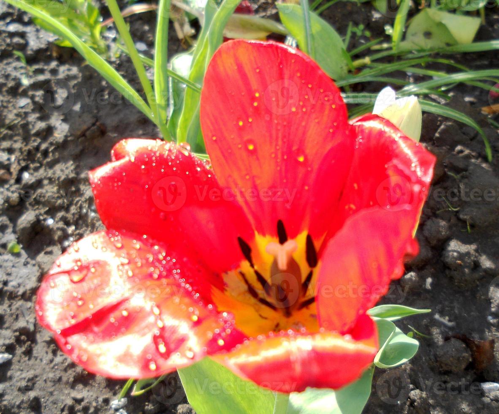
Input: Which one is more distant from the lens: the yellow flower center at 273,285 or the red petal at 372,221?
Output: The yellow flower center.
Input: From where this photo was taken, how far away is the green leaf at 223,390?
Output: 23cm.
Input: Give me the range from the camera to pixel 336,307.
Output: 18cm.
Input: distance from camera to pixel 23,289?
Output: 32cm.
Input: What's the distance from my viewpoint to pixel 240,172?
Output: 22cm.
